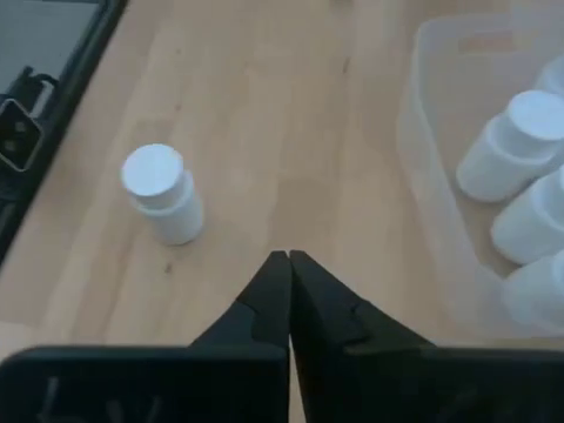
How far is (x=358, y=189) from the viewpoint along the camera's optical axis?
11.26 inches

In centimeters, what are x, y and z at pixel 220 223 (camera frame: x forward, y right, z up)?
(27.2, -4.5, -0.9)

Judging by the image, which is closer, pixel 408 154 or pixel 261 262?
pixel 261 262

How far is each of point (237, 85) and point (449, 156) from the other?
0.597 feet

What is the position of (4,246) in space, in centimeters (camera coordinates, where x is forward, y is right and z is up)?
(26.1, -20.4, -2.5)

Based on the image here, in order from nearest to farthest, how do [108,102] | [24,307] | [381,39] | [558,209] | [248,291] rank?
[248,291]
[558,209]
[24,307]
[108,102]
[381,39]

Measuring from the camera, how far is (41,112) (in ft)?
1.012

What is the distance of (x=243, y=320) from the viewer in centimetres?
6.6

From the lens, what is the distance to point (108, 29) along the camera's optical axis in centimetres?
36.8

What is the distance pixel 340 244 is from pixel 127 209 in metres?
0.157

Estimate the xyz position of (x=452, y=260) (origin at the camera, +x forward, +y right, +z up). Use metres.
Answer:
(0.263, 0.112, -0.032)

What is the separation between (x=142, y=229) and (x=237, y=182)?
78mm

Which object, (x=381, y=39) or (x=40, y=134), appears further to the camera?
(x=381, y=39)

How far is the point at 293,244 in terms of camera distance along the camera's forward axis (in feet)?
0.872

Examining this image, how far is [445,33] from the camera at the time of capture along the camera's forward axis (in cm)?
26.2

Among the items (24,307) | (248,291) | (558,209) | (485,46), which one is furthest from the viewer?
(485,46)

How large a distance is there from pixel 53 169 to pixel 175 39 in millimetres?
170

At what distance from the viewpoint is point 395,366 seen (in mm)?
45

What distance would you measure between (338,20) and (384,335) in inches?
14.61

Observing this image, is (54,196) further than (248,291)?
Yes

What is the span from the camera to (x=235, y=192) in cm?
28.4

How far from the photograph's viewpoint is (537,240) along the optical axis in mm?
235

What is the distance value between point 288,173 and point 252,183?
29 mm
